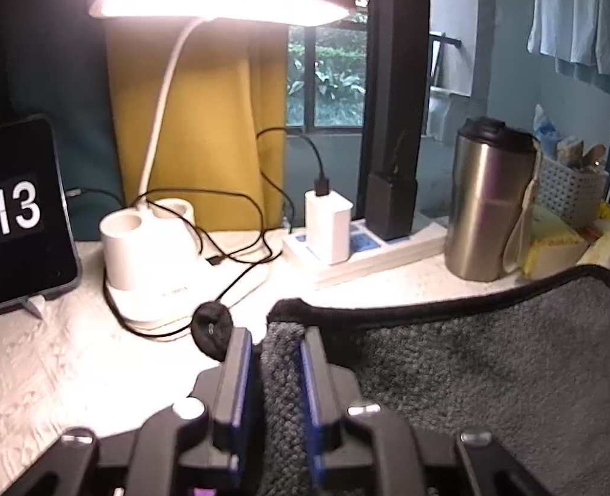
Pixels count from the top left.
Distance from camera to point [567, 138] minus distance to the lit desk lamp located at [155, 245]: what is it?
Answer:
9.0 centimetres
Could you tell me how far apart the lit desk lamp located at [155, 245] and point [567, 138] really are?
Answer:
52.9 centimetres
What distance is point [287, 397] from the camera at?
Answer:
10.9 centimetres
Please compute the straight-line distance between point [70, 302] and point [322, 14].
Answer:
32.6 centimetres
